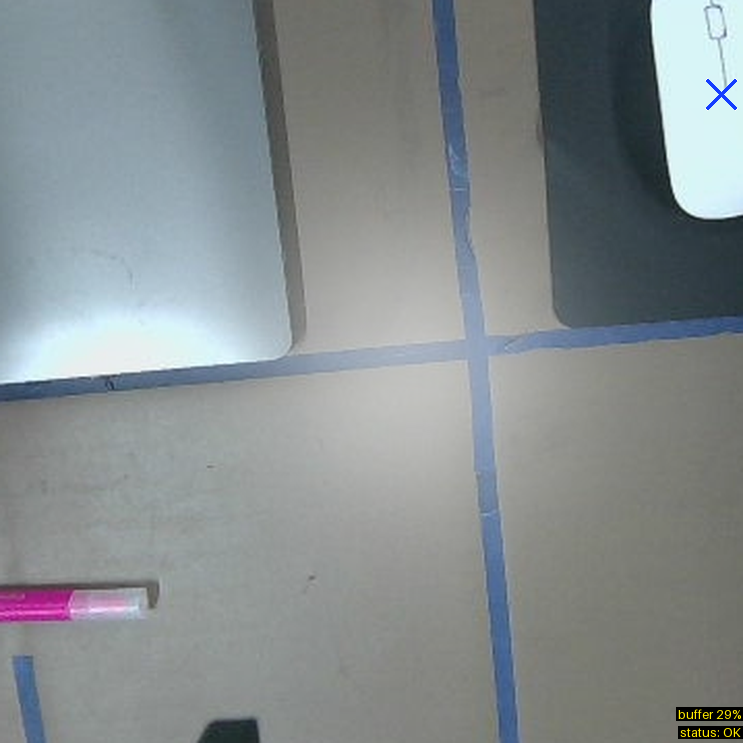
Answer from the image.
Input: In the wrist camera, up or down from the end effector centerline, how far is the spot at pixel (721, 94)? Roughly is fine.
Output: About 16 cm up.
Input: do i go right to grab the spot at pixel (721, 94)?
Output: yep
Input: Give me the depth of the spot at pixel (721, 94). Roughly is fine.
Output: 44 cm.
